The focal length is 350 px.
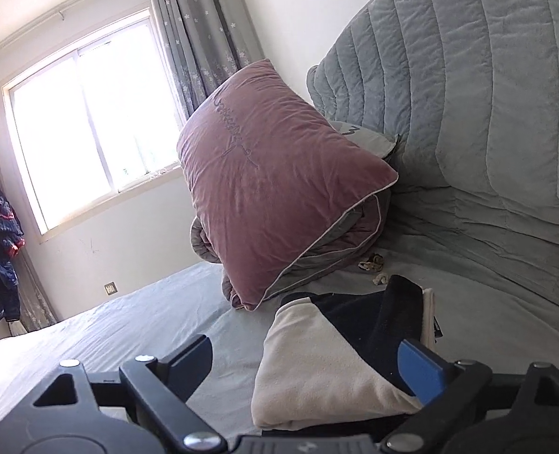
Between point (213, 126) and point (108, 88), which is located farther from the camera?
point (108, 88)

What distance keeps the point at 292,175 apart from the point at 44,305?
99.99 inches

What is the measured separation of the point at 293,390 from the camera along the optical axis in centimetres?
28.5

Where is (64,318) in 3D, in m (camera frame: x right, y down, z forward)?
(-1.731, 0.682, 2.311)

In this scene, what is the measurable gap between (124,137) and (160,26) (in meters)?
0.861

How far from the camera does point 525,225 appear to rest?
0.434 metres

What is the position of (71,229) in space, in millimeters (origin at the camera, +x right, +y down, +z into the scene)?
(-1561, -15, 2266)

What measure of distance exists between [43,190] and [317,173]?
2.563 metres

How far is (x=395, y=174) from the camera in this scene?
575 mm

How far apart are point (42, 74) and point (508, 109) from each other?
10.026ft

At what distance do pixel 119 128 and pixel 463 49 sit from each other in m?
2.439

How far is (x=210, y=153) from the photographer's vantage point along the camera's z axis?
30.08 inches

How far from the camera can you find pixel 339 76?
3.610 ft

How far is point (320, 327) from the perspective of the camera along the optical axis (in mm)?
347

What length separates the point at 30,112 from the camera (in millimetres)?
2153

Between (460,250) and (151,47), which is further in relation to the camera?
(151,47)

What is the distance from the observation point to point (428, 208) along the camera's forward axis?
69.6 centimetres

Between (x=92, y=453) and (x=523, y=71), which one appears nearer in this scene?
(x=92, y=453)

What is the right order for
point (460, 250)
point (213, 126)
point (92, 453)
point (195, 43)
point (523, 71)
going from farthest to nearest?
1. point (195, 43)
2. point (213, 126)
3. point (460, 250)
4. point (523, 71)
5. point (92, 453)

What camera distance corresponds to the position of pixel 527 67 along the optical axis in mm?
360

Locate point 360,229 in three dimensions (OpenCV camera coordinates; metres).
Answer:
(0.199, 0.004, 0.835)

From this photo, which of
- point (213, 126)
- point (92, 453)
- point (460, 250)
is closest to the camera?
point (92, 453)

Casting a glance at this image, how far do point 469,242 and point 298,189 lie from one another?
13.15 inches
